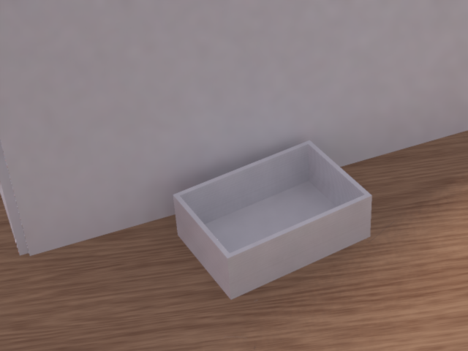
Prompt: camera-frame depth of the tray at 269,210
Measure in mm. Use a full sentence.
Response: The tray at 269,210 is at a depth of 716mm.

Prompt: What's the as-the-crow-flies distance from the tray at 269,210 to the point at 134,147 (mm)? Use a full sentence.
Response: A string stretched from the tray at 269,210 to the point at 134,147 would measure 113mm.

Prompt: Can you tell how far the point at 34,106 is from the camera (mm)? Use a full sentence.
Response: Relative to the camera, the point at 34,106 sits at a depth of 627mm.

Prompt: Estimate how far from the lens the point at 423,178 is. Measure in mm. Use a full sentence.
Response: The point at 423,178 sits 740mm from the camera.

